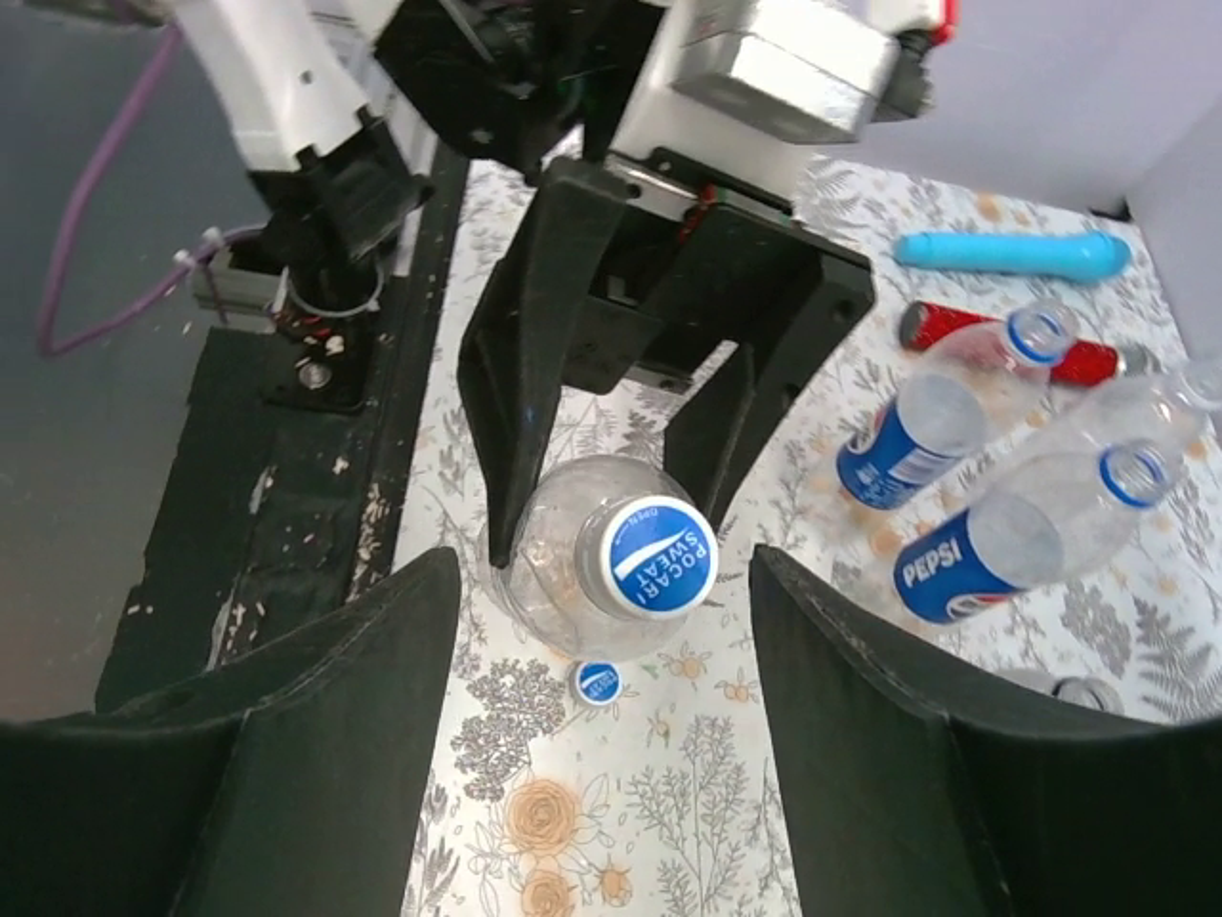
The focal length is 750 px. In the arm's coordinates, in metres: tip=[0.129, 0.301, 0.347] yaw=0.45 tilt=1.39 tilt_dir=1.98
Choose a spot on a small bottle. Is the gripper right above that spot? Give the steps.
Small bottle: pixel (613, 562)
Going straight down, the gripper lands at: (483, 774)
Gap right in the image ≈ 0.006 m
Gap up in the image ≈ 0.007 m
Image right, in the arm's axes = (cos(yaw), sin(yaw)) = (cos(0.45), sin(0.45)) = (0.900, 0.435)
Image up, in the arm's axes = (-sin(yaw), cos(yaw)) = (-0.435, 0.900)
Move = gap right · image right + gap up · image up = 0.006 · (0.900, 0.435) + 0.007 · (-0.435, 0.900) = (0.002, 0.009) m
Goal = tip + move = (0.129, 0.301) + (0.002, 0.009) = (0.131, 0.310) m
Distance to move = √(0.002² + 0.009²) = 0.009 m
Lined up (within 0.02 m)? 0.009 < 0.02, so yes
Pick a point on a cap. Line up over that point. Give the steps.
Cap: pixel (655, 545)
Going straight down, the gripper lands at: (483, 774)
Gap right in the image ≈ 0.015 m
Gap up in the image ≈ 0.011 m
Image right, in the arm's axes = (cos(yaw), sin(yaw)) = (cos(0.45), sin(0.45)) = (0.900, 0.435)
Image up, in the arm's axes = (-sin(yaw), cos(yaw)) = (-0.435, 0.900)
Move = gap right · image right + gap up · image up = 0.015 · (0.900, 0.435) + 0.011 · (-0.435, 0.900) = (0.009, 0.016) m
Goal = tip + move = (0.129, 0.301) + (0.009, 0.016) = (0.138, 0.317) m
Distance to move = √(0.009² + 0.016²) = 0.018 m
Lined up before moving (within 0.02 m)? 0.018 < 0.02, so yes
